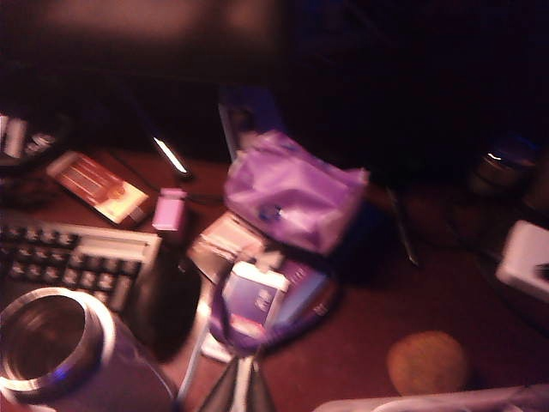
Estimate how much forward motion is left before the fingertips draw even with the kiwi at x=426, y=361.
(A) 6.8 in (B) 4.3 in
A

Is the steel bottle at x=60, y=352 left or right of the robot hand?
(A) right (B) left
B

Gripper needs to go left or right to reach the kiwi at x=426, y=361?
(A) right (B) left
A

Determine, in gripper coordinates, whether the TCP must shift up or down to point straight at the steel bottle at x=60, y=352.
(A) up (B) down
B

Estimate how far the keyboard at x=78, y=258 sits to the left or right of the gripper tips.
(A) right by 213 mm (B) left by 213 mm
B

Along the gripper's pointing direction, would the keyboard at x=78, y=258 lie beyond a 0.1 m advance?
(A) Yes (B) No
A

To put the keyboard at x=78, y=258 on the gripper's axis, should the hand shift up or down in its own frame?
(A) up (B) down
B

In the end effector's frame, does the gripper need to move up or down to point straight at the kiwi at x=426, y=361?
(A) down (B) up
A

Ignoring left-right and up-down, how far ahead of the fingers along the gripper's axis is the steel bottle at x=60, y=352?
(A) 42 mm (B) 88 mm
B

